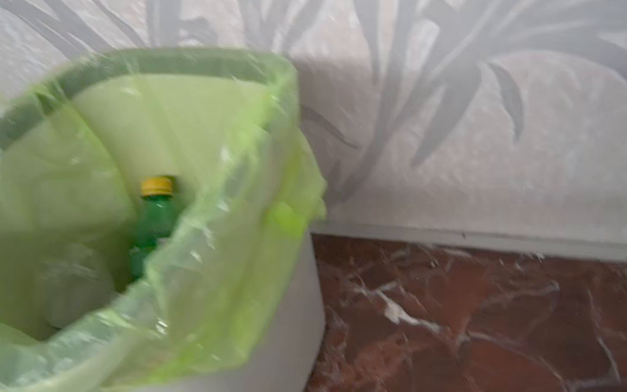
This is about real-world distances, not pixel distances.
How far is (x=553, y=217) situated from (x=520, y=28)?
23.7cm

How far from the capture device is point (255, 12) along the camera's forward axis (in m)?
0.427

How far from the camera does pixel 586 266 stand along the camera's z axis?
468 mm

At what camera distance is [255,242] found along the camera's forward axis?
0.230 m

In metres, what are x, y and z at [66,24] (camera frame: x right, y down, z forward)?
(-0.303, -0.194, 0.497)

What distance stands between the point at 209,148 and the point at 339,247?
239 millimetres

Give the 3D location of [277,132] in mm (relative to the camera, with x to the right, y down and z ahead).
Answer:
(-22, -34, 240)

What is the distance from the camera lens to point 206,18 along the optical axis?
44.4cm

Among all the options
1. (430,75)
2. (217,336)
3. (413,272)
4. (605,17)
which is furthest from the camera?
(413,272)

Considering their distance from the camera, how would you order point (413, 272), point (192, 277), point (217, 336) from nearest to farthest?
point (192, 277), point (217, 336), point (413, 272)

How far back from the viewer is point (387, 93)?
450 mm

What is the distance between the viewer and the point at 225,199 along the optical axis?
0.200 meters

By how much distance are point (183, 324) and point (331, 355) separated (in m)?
0.303

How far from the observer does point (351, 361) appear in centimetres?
44.5

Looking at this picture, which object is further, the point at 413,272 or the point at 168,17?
the point at 413,272

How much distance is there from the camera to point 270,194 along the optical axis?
0.246 metres

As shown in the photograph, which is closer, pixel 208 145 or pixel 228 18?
pixel 208 145

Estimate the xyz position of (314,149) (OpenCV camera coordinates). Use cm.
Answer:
(0.0, -5.4, 53.1)

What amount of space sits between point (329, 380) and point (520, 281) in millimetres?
247

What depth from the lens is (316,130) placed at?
51.1cm

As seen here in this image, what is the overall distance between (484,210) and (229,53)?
37.3cm

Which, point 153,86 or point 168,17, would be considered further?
point 168,17

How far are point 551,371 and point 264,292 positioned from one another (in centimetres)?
33.5
